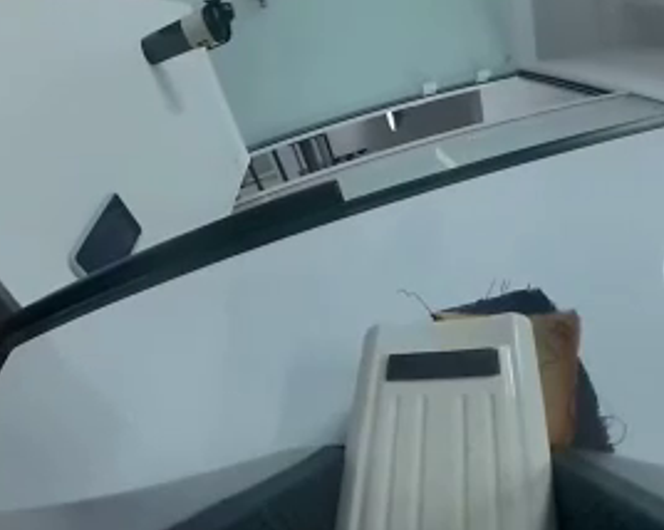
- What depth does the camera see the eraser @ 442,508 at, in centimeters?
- 7.6 cm.
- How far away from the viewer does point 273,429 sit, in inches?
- 5.6 in.
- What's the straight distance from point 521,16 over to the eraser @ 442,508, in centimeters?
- 250.1 cm.
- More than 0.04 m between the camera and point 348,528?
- Yep.
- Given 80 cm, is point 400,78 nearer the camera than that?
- Nope.
